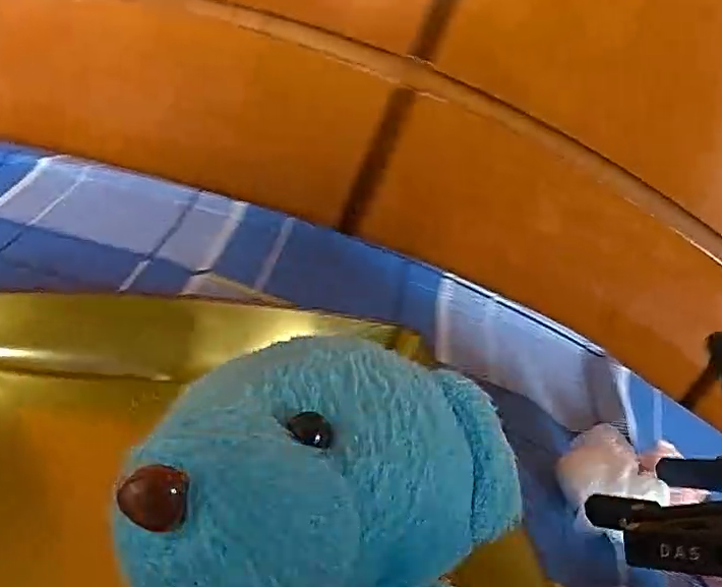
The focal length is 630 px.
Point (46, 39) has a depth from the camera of 483 mm.
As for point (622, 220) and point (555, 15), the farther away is point (622, 220).
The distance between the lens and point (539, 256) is 541 mm.
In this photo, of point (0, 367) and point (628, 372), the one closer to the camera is point (0, 367).
